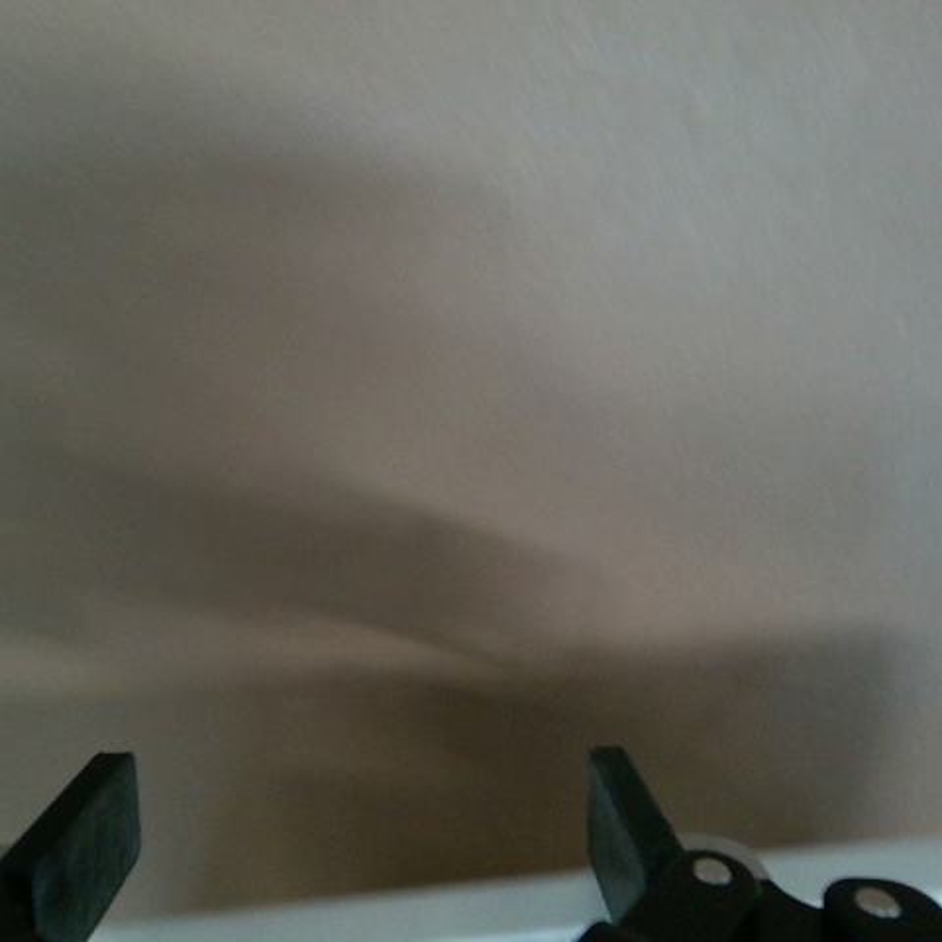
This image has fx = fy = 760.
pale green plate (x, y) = Not in the image.
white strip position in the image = column 448, row 907
